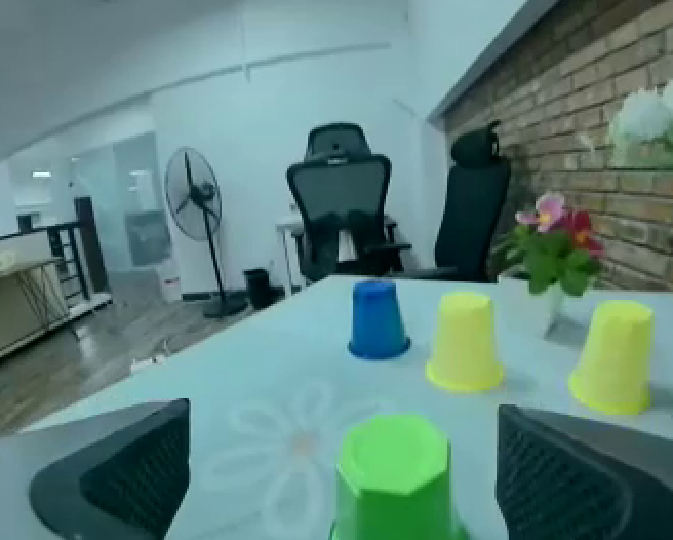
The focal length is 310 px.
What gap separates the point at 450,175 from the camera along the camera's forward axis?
1.460 meters

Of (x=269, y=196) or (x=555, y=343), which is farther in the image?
(x=269, y=196)

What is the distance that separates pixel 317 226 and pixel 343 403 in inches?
56.18

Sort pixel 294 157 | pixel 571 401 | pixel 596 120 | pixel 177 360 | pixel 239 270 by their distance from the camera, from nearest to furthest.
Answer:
1. pixel 571 401
2. pixel 177 360
3. pixel 596 120
4. pixel 294 157
5. pixel 239 270

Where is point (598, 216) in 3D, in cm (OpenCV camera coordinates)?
(72.4, -14.4, 69.8)

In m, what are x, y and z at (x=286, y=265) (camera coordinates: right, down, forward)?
(-0.377, -0.030, 2.304)

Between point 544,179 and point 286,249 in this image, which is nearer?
point 544,179

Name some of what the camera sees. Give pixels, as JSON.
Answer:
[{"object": "green cup", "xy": [399, 508]}]

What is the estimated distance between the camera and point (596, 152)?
663 mm

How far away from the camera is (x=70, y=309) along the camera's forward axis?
2774 mm

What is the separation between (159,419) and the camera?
67mm

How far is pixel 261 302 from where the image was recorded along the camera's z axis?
270.2cm

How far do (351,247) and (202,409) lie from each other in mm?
1363

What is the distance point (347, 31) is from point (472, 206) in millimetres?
2106

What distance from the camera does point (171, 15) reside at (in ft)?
7.588

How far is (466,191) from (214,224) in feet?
6.807

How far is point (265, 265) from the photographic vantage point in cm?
284.0

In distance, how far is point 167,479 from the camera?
65mm
